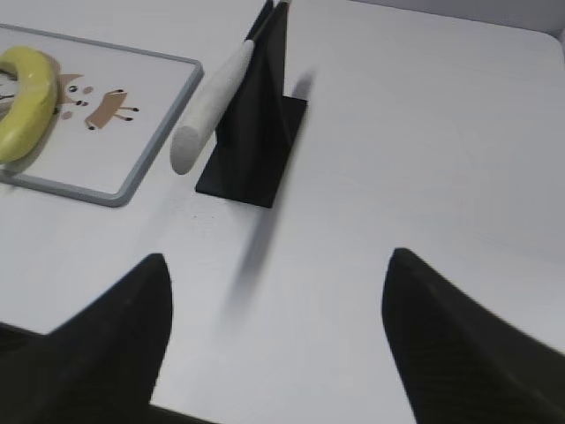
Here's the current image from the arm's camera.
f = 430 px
The camera is separated from the knife stand at pixel <259, 115> by 399 mm.
The nearer to the camera, of point <298, 318> and point <386, 175>, is point <298, 318>.
The distance from the knife stand at pixel <259, 115> to point <418, 109> is 208 mm.
How much farther point <328, 88> is than point <14, 253> from the camera: 141 mm.
Seen from the camera, point <305, 193> lies at a depth of 427 mm.
